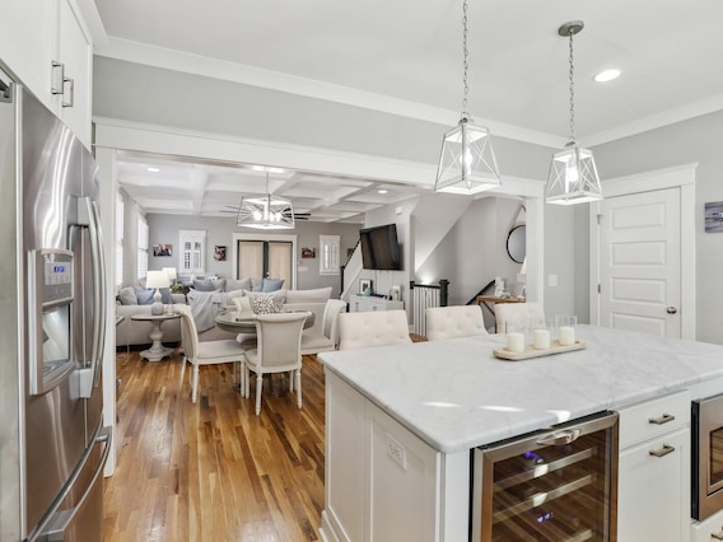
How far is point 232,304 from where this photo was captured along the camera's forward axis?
5198mm

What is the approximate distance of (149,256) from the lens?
929 centimetres

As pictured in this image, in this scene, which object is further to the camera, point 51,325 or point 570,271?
point 570,271

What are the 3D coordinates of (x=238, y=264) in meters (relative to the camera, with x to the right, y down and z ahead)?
(-3.30, -0.19, 10.32)

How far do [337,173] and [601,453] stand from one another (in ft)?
8.28

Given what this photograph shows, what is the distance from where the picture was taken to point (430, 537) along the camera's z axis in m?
1.09

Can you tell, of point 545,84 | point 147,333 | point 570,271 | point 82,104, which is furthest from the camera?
point 147,333

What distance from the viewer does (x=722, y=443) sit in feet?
5.62

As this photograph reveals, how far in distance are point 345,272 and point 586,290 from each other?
6413 millimetres

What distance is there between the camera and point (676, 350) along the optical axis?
7.00 ft

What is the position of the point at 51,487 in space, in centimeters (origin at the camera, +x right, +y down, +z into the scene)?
(-87, 61, 108)

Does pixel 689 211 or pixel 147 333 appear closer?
pixel 689 211

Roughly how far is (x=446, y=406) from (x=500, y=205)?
6091mm

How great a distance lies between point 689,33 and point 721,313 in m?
2.26

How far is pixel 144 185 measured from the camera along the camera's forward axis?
6.24 meters

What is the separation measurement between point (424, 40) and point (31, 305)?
8.11 feet

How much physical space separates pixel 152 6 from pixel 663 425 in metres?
3.22

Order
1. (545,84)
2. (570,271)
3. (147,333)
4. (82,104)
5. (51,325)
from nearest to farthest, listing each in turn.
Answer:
(51,325)
(82,104)
(545,84)
(570,271)
(147,333)

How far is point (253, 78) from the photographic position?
2835 millimetres

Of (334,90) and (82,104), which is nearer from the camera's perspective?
(82,104)

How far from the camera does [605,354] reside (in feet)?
6.75

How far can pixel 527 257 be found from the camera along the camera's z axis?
4.29 m

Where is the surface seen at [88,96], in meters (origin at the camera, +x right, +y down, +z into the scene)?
(-1.43, -0.92, 2.02)
